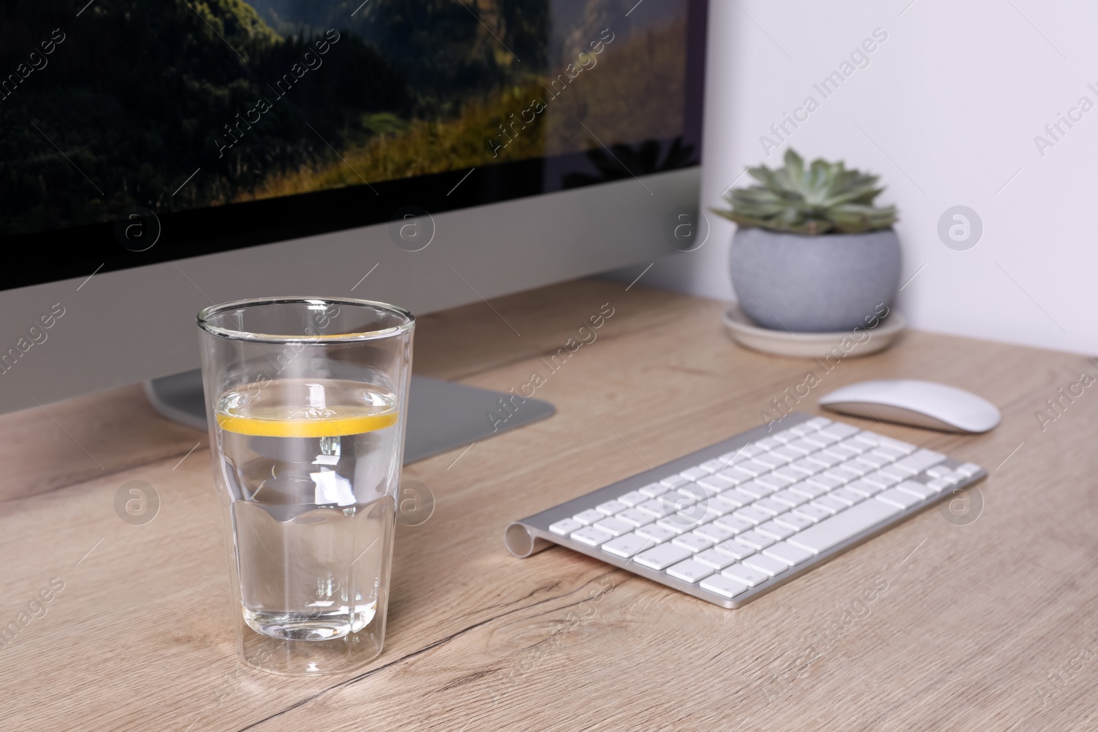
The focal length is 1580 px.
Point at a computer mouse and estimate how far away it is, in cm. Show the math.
Location: (915, 405)
Edges: (823, 396), (998, 414)
Apparent span = sqrt((998 - 823)^2 + (414 - 396)^2) = 176 px
Actual span ≈ 10.2 cm
Distance from the camera = focal length * actual span / apparent span = 1580 * 10.2 / 176 = 91.6 cm
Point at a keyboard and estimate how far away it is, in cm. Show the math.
Location: (749, 508)
Edges: (512, 551), (983, 468)
Apparent span = sqrt((983 - 512)^2 + (551 - 468)^2) = 478 px
Actual span ≈ 23.2 cm
Distance from the camera = focal length * actual span / apparent span = 1580 * 23.2 / 478 = 76.7 cm
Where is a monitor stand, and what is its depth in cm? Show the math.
Location: (425, 411)
Edges: (148, 398), (550, 415)
Apparent span = sqrt((550 - 148)^2 + (415 - 398)^2) = 402 px
Actual span ≈ 23.1 cm
Distance from the camera = focal length * actual span / apparent span = 1580 * 23.1 / 402 = 90.8 cm
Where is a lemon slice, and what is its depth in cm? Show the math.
Location: (310, 422)
Edges: (217, 424), (395, 420)
Apparent span = sqrt((395 - 217)^2 + (424 - 420)^2) = 178 px
Actual span ≈ 7.1 cm
Distance from the camera = focal length * actual span / apparent span = 1580 * 7.1 / 178 = 63.0 cm
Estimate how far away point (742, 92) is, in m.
1.203
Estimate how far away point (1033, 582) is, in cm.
71.8
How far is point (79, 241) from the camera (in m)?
0.747
